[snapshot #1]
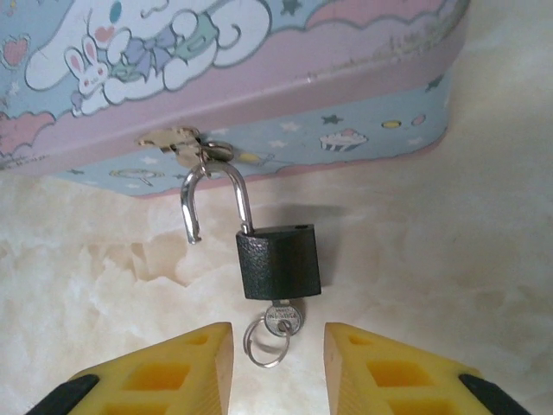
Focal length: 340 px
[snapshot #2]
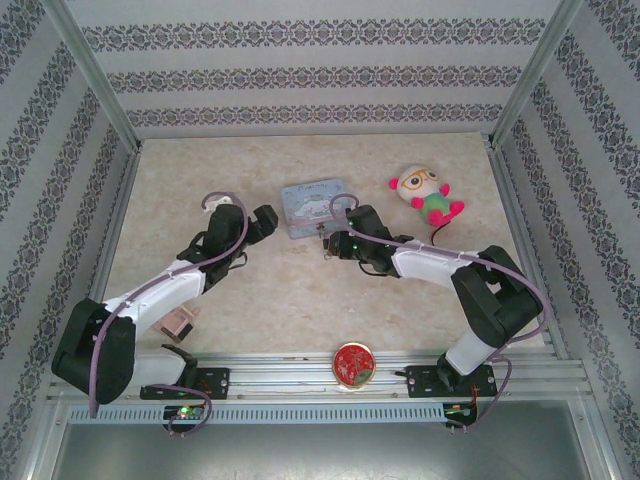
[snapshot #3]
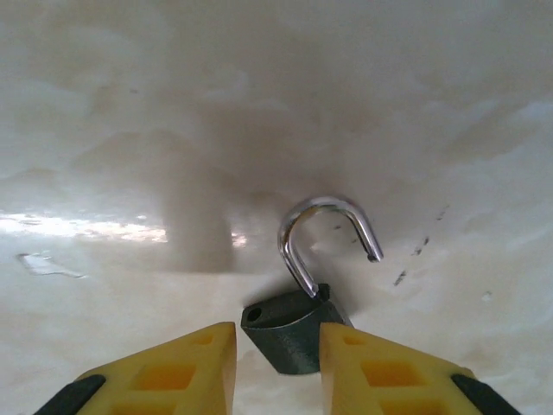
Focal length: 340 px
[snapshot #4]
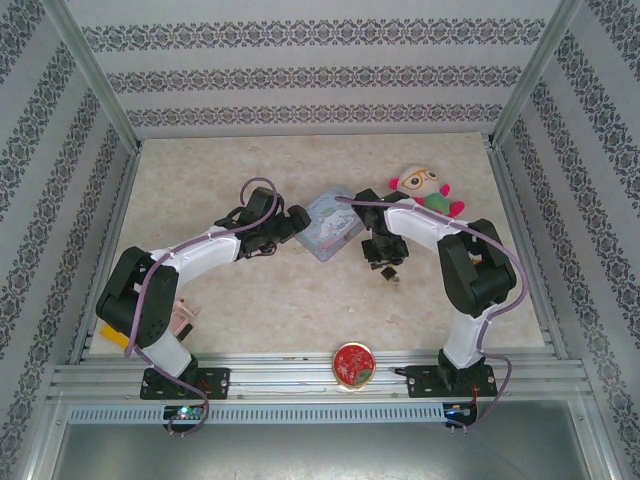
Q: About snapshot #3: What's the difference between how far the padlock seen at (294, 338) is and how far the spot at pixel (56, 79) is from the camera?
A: 1.1 inches
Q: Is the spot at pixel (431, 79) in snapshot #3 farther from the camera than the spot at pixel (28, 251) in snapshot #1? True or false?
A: False
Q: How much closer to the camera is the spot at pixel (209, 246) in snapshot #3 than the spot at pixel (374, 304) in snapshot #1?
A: 1.2 inches
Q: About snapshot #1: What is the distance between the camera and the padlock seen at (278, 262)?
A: 5.2 inches
